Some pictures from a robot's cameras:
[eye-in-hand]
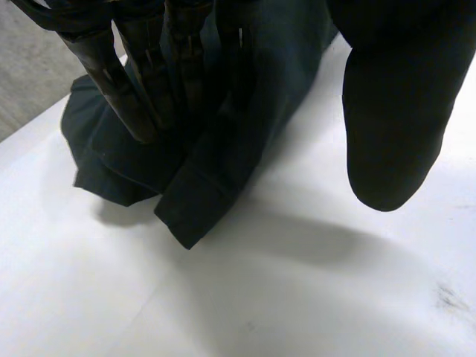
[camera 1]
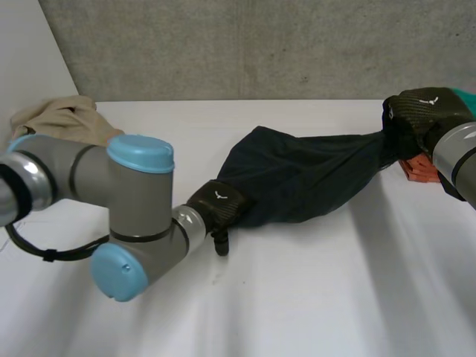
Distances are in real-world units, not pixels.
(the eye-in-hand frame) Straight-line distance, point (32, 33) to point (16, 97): 12 centimeters.
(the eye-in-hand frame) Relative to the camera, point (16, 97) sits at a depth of 53 centimeters.
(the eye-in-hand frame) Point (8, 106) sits 52 centimeters from the camera.
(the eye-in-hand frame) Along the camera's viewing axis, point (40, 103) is 55 centimeters out.
